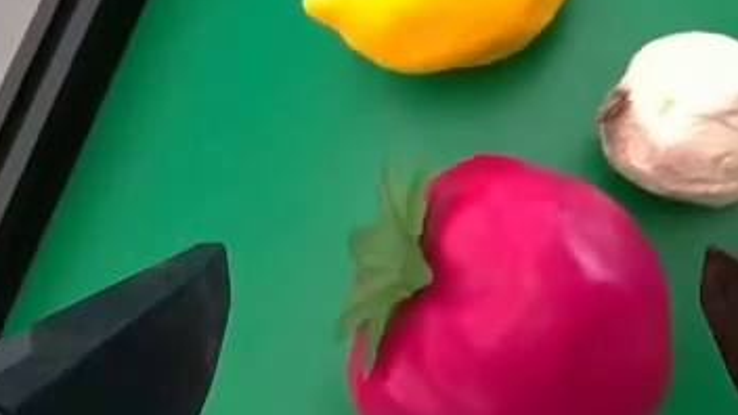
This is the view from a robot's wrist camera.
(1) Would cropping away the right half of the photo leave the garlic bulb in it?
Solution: no
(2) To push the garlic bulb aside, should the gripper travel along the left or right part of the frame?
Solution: right
